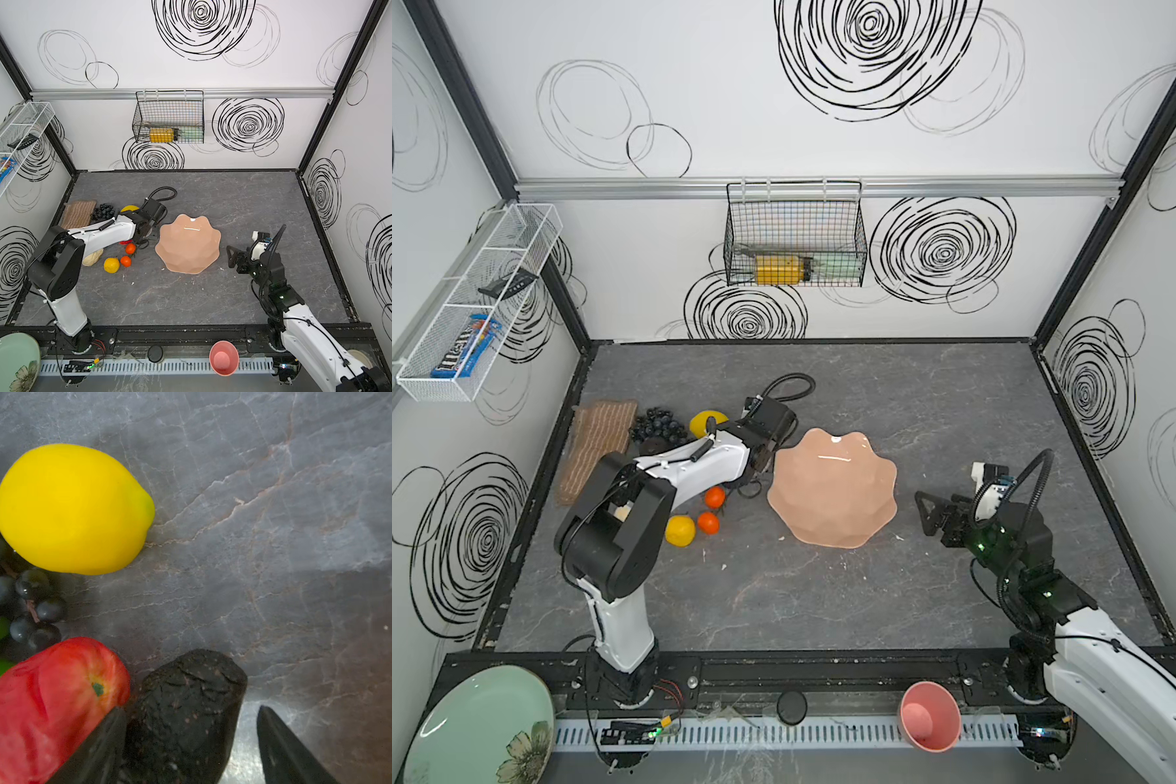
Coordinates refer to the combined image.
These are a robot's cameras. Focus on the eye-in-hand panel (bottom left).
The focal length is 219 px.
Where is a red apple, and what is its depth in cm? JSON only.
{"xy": [43, 697], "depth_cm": 9.6}
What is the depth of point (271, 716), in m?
0.083
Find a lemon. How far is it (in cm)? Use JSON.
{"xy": [70, 507], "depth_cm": 10.6}
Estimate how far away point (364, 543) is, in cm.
12.3
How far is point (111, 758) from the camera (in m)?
0.077
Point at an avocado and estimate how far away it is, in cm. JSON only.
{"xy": [193, 677], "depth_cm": 10.3}
